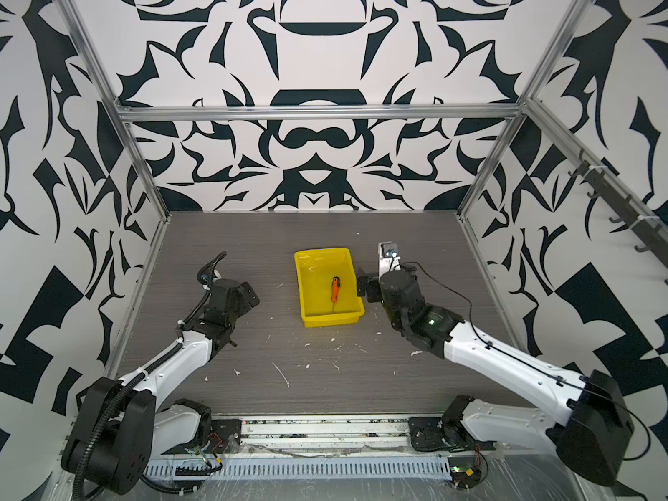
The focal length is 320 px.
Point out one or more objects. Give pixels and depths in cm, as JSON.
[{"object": "black corrugated cable hose", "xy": [178, 340], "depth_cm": 57.9}]
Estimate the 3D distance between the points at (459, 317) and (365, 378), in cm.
36.7
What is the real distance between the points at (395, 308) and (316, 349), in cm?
36.3
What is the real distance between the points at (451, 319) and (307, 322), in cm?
43.3
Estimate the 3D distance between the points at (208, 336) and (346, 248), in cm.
55.2
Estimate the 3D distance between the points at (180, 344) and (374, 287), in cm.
41.6
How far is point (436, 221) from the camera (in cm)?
123.2
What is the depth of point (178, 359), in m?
0.533
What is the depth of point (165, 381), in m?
0.496
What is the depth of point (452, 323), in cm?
56.2
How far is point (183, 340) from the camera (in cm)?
57.8
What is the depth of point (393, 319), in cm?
62.2
